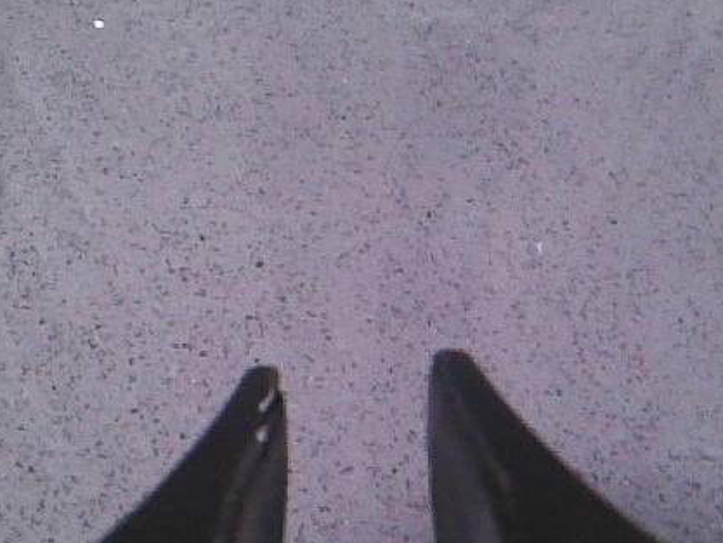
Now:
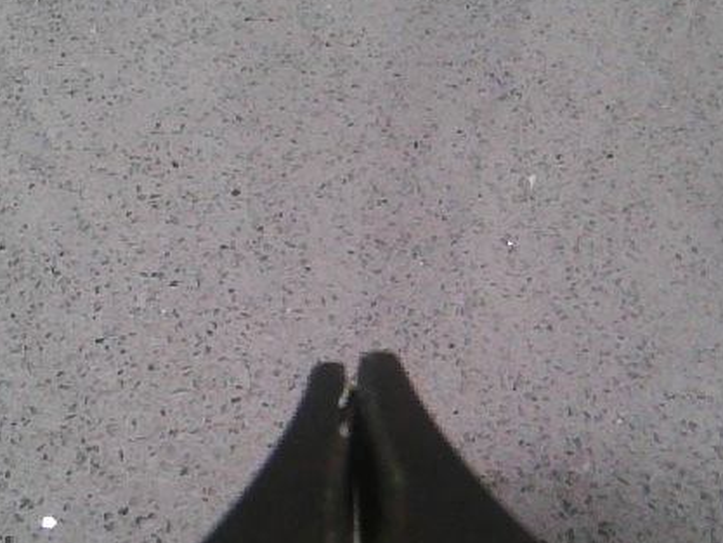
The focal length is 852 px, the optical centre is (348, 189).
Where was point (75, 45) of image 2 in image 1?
[107, 125]
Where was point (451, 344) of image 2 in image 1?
hidden
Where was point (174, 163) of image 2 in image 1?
[201, 237]
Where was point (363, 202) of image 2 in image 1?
[379, 271]
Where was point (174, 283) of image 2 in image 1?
[203, 354]
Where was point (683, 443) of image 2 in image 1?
[688, 503]
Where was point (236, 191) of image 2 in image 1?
[260, 263]
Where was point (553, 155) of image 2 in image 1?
[560, 222]
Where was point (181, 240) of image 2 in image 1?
[209, 311]
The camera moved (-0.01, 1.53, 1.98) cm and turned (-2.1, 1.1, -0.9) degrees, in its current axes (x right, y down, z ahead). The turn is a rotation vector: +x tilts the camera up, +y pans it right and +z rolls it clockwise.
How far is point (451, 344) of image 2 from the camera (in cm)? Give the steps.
Match in image 1: hidden, so can't triangulate
Estimated depth ≈ 28.5 cm
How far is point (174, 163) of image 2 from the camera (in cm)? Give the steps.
Match in image 1: (201, 237)
Lens distortion: small
Corrected for the turn = (201, 237) rotated by (2.1, -1.1, 0.9) degrees = (184, 203)
Parallax in y = 203 - 163 = 40 px
Pixels from centre = 203 - 189 = 14 px
Depth = (focal length · move down - pixels from centre · move ahead) / parallax = (852 · 1.53 - 14 · 1.98) / 40 = (1303.56 - 27.72) / 40 = 1275.84 / 40 = 31.9 cm
